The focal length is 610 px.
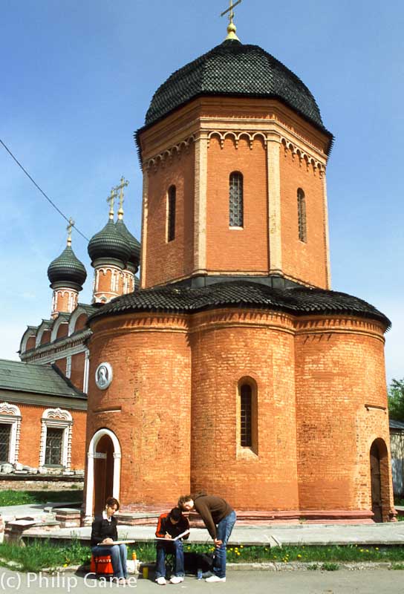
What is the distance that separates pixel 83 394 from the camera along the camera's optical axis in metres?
29.0

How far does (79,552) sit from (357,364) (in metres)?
7.63

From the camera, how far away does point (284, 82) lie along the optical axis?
16422 millimetres

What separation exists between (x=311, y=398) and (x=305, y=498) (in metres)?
2.09

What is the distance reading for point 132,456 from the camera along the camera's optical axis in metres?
12.9

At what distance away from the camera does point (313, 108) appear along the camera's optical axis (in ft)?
57.1

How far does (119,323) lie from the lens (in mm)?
13867

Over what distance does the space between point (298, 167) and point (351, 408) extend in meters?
6.86

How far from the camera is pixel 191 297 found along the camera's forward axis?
14.1 metres

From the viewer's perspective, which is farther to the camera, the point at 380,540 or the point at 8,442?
the point at 8,442

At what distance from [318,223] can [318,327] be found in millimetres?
4469

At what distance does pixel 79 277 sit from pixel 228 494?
28.8 meters

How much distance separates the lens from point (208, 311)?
1342cm

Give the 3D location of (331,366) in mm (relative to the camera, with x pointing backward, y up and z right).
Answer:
(-13500, -1527, 2850)

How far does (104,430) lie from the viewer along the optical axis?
1348 cm

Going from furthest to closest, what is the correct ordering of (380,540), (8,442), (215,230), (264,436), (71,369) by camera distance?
(71,369) → (8,442) → (215,230) → (264,436) → (380,540)

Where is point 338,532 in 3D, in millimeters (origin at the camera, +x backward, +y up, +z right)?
(-11008, -4216, 2444)

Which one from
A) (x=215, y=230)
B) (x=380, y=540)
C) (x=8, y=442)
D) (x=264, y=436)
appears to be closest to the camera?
(x=380, y=540)

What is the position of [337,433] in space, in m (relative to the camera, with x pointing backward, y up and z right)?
(-13.07, -2.92, 2.89)

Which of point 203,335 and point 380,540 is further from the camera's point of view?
point 203,335

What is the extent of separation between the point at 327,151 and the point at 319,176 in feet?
3.07

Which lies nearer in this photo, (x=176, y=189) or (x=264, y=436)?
(x=264, y=436)

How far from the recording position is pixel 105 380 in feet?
45.2
